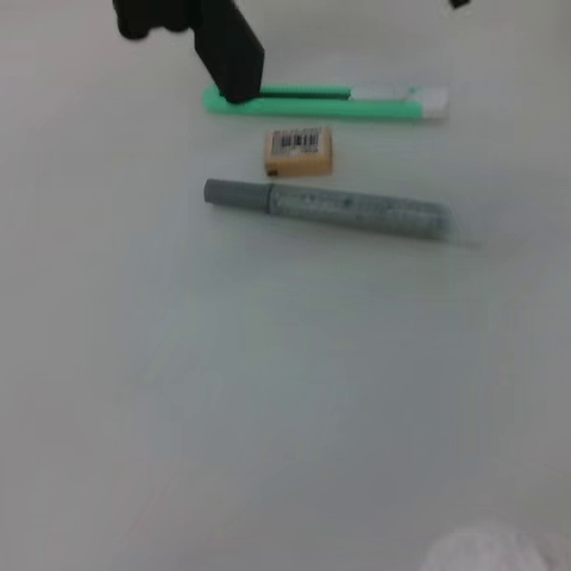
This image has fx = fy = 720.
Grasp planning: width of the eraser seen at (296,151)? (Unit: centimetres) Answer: 3.1
